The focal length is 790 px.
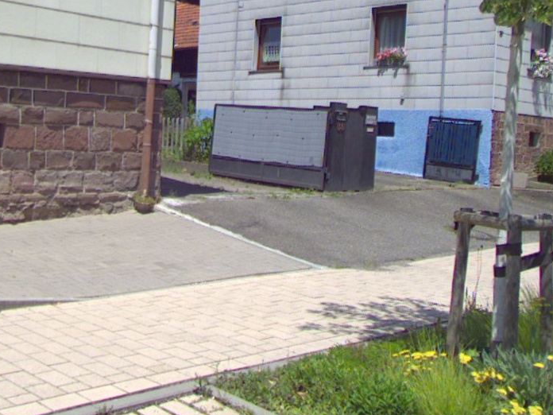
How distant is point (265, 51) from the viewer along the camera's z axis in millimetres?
21703

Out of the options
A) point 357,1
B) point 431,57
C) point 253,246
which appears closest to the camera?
point 253,246

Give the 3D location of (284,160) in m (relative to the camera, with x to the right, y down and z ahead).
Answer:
(0.12, -0.78, 13.97)

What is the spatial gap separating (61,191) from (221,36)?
45.9ft

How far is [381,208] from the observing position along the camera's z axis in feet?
41.2

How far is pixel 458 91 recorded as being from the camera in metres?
17.8

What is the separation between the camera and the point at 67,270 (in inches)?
274

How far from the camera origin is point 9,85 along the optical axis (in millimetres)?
8442

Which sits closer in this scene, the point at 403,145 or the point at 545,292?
the point at 545,292

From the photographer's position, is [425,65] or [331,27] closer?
[425,65]

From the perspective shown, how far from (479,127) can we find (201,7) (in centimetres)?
913

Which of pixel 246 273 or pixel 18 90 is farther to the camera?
pixel 18 90

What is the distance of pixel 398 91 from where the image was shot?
18.7m

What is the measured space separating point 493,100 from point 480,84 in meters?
0.44

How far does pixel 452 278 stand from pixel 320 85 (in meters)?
12.1

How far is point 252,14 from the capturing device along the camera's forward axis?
21.6 metres

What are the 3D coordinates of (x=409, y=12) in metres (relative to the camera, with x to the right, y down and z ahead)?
(2.96, -4.27, 18.48)

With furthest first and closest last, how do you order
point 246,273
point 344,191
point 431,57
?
point 431,57, point 344,191, point 246,273

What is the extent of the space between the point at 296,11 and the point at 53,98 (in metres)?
12.6

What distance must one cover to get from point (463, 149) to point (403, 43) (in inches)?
110

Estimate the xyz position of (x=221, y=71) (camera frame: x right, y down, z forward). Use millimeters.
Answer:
(-1578, -3721, 22391)

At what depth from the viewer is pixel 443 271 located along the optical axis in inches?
362

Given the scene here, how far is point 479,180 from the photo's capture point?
694 inches
